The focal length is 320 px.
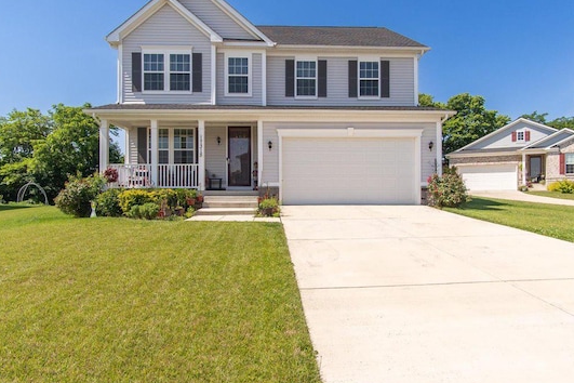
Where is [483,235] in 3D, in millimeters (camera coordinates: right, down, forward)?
(4136, 921, 6727)

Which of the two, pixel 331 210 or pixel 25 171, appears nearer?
pixel 331 210

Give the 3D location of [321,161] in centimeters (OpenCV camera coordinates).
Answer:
(127, -110, 1172)

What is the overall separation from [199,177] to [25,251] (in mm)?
6200

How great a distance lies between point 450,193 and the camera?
10.9 meters

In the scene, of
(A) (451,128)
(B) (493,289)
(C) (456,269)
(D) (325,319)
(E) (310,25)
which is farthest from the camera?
(A) (451,128)

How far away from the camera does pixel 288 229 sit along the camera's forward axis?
24.2 ft

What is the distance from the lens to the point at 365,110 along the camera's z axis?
450 inches

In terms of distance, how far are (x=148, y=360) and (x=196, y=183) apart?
9613mm

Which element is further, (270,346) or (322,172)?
(322,172)

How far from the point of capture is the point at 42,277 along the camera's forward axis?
160 inches

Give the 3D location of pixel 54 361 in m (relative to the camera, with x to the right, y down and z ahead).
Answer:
(-1.73, 1.26, 2.32)

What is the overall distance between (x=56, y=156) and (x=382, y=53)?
76.8 ft

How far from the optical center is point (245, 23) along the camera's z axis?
12.9m

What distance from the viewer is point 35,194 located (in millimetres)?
21555

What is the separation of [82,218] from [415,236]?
9042 mm

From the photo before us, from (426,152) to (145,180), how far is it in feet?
33.7

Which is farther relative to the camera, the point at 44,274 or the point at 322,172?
the point at 322,172

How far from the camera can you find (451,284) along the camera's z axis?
4004mm

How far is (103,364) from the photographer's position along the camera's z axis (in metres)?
2.29

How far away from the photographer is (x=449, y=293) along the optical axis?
3.71m

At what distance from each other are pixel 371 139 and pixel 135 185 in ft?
28.4

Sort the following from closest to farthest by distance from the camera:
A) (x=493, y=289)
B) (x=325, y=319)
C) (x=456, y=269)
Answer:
(x=325, y=319)
(x=493, y=289)
(x=456, y=269)
